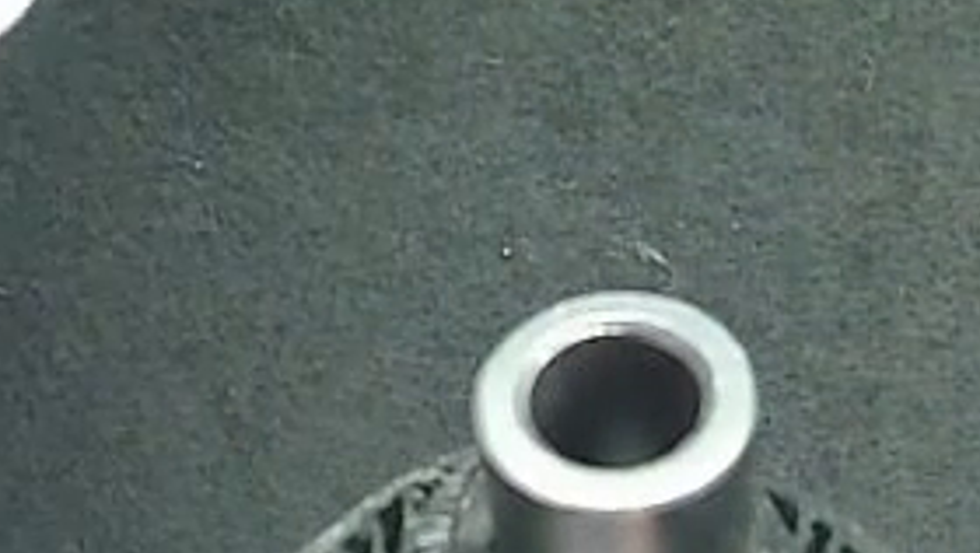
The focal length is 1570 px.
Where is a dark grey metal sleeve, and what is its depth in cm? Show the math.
Location: (614, 411)
Edge pixels: (491, 535), (750, 535)
Size in the image = 750 - 491 = 259 px
Real size ≈ 1.9 cm
Distance = focal length × real size / size in the image = 1570 × 1.9 / 259 = 11.5 cm
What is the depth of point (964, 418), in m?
0.229
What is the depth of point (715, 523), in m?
0.112
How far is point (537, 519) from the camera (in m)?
0.109
